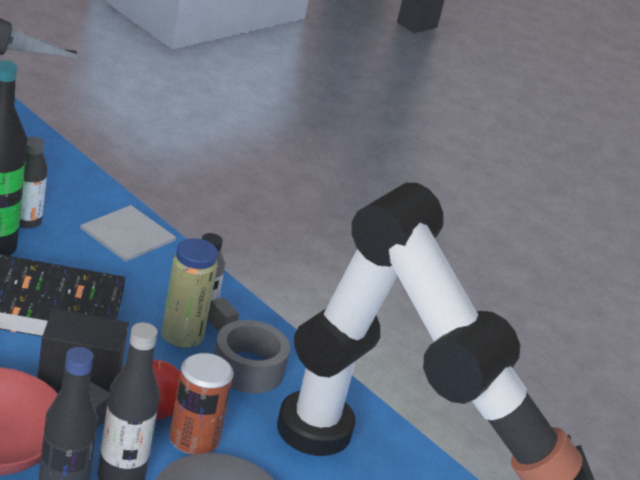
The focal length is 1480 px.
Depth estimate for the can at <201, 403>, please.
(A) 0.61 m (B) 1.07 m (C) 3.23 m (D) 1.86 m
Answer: D
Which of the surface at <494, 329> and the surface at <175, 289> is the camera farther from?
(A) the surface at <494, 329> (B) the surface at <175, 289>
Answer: B
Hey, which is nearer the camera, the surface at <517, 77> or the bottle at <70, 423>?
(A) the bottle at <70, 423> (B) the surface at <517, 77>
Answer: A
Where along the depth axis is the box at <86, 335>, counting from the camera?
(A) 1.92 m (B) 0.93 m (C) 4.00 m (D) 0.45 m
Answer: A
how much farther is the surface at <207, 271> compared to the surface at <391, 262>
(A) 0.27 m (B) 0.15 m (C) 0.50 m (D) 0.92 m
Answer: A
